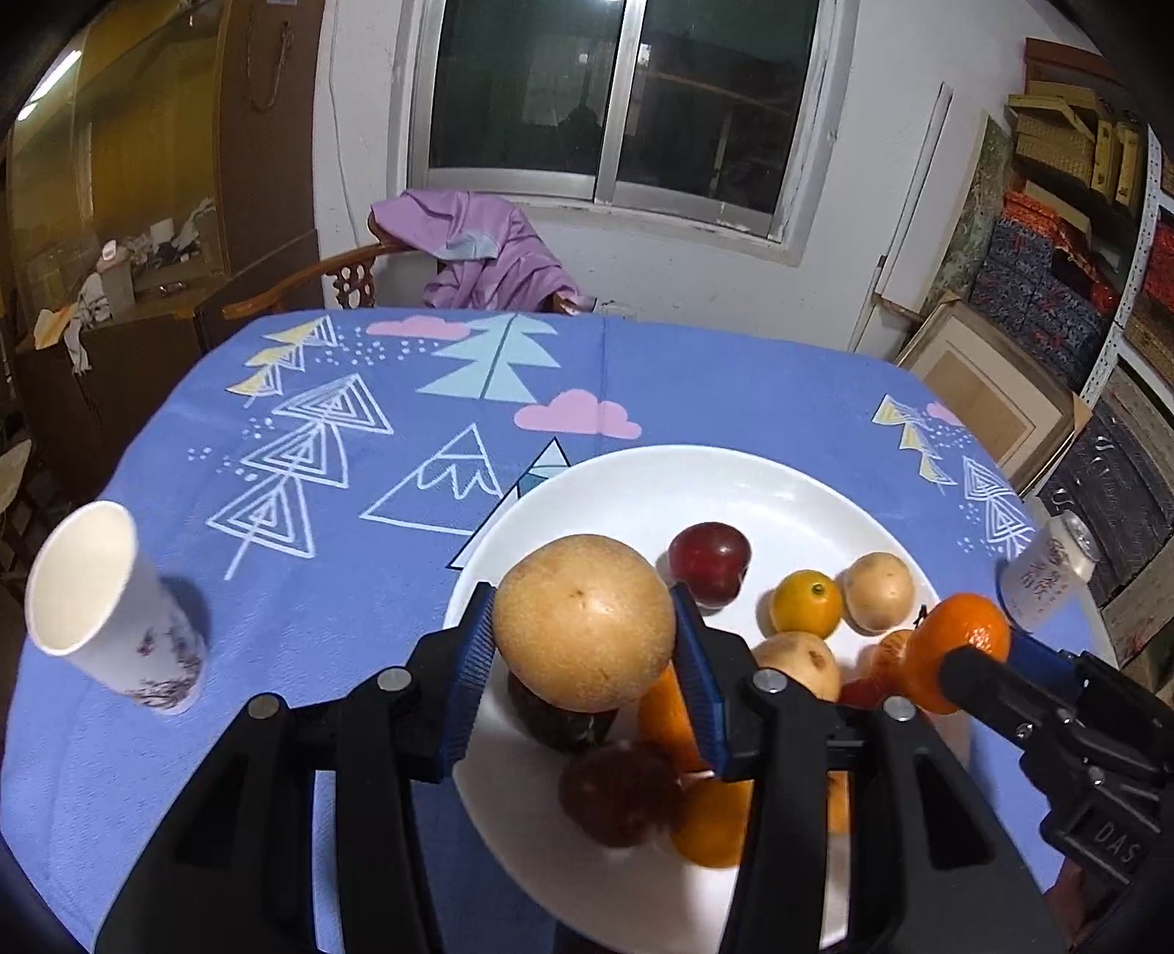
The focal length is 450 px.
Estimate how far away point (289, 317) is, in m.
0.386
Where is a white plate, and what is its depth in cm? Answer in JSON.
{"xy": [734, 478], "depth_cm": 25.2}
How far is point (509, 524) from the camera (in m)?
0.198
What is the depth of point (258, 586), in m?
0.186
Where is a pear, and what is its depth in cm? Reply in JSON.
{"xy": [582, 623], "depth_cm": 9.4}
